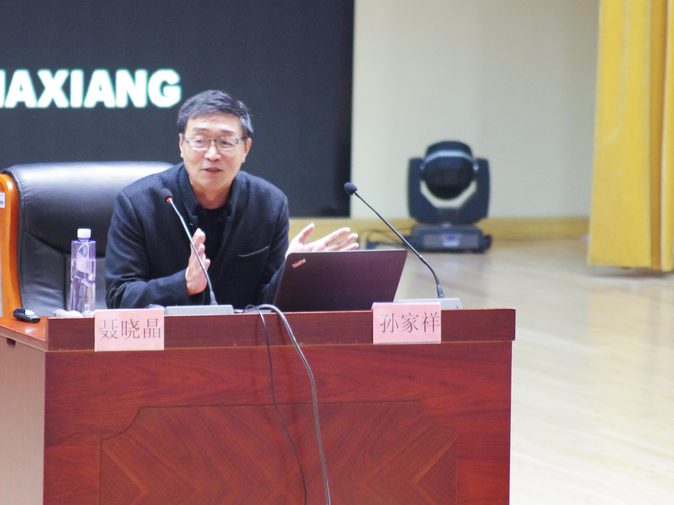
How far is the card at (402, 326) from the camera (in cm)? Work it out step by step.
Endpoints: (372, 323), (440, 323)
True size ≈ 17.0 cm
Size in the image = 440 − 372 = 68 px
Focal length ≈ 5870 px
Depth = focal length × true size / size in the image = 5870 × 17.0 / 68 = 1467.5 cm
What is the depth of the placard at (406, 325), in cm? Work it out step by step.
Endpoints: (373, 323), (440, 323)
True size ≈ 16.9 cm
Size in the image = 440 − 373 = 67 px
Depth = focal length × true size / size in the image = 5870 × 16.9 / 67 = 1480.6 cm
